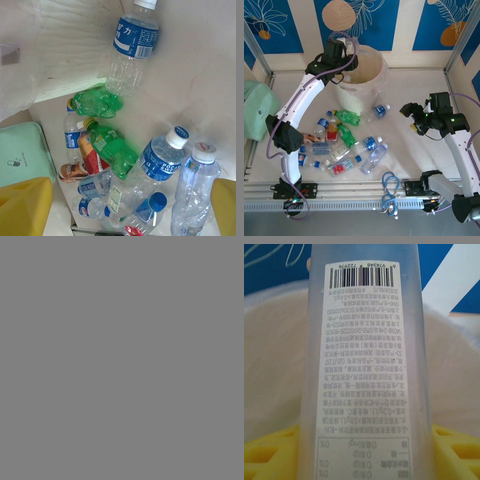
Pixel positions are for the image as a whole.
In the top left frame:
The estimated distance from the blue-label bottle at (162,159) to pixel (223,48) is 7.0 inches.
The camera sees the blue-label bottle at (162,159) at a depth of 11.4 inches.
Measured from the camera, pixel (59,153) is 28.2 inches away.
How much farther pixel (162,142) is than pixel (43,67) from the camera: 1.7 inches.
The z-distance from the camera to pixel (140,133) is 15.5 inches.
